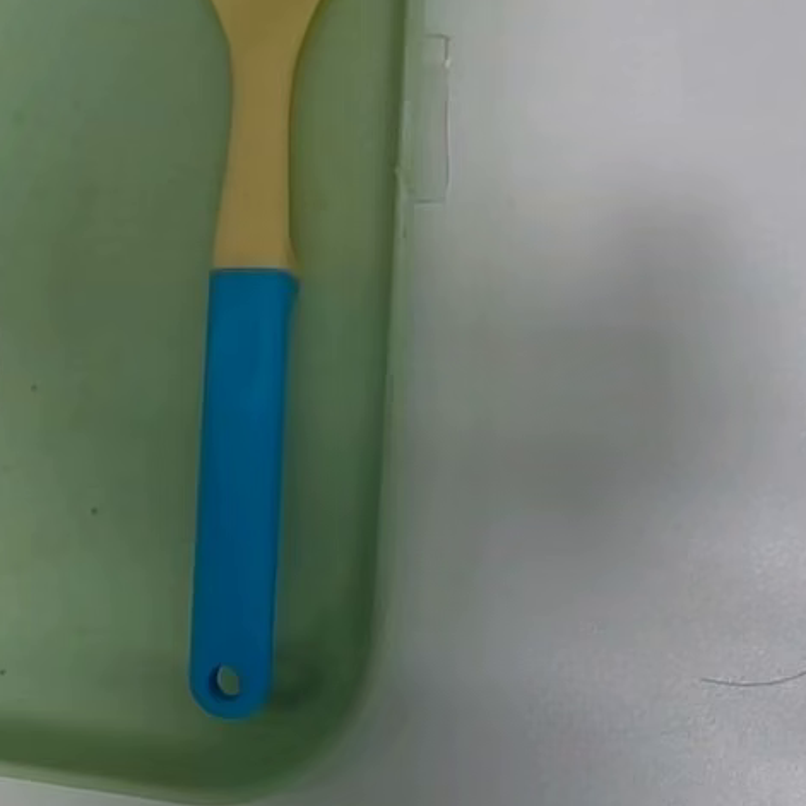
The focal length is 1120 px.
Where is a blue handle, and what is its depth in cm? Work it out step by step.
Position in the image: (255, 291)
Edge pixels: (226, 718), (253, 268)
Size in pixels = sqrt((253 - 226)**2 + (718 - 268)**2) = 451 px
Real size ~ 7.8 cm
Depth = focal length * real size / size in pixels = 1120 * 7.8 / 451 = 19.4 cm
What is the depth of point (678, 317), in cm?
19.5
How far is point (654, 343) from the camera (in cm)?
19.5
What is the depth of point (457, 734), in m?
0.20
